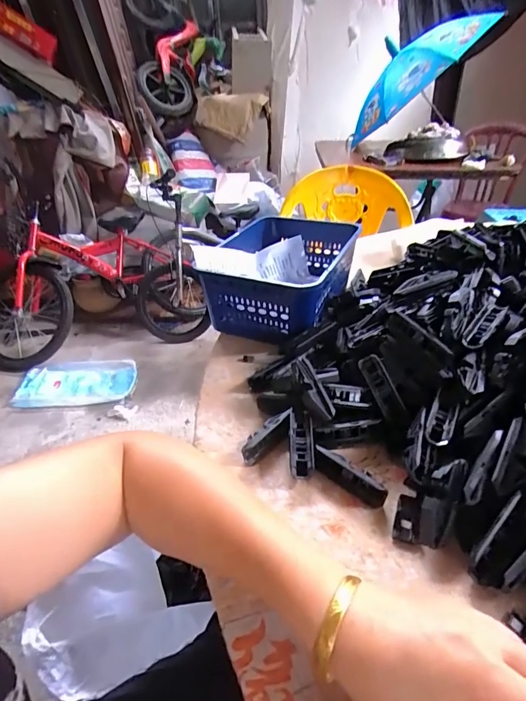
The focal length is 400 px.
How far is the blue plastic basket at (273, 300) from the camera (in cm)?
59.5
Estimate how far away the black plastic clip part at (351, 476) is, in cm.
34.9
